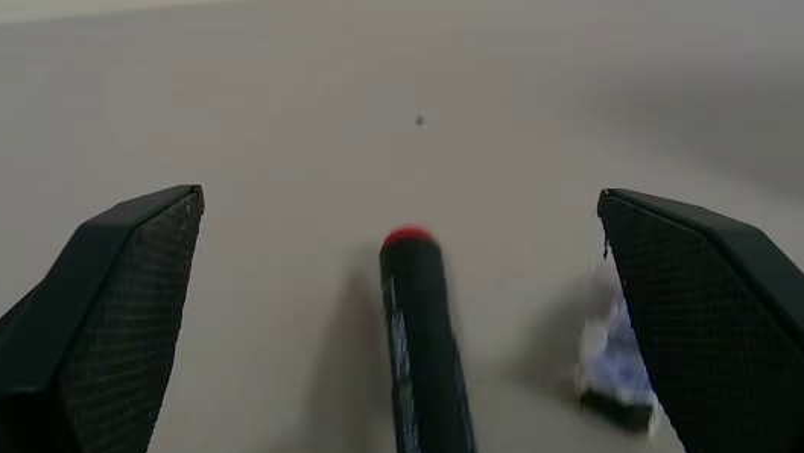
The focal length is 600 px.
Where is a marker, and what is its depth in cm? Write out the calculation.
Position in the image: (424, 385)
Edges: (392, 381), (463, 372)
Apparent size = √((463 - 392)² + (381 - 372)²) = 72 px
Physical size ≈ 1.7 cm
Depth = focal length × physical size / apparent size = 600 × 1.7 / 72 = 14.2 cm
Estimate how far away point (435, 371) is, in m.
0.141
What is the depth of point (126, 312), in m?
0.070
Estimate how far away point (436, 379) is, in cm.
13.9
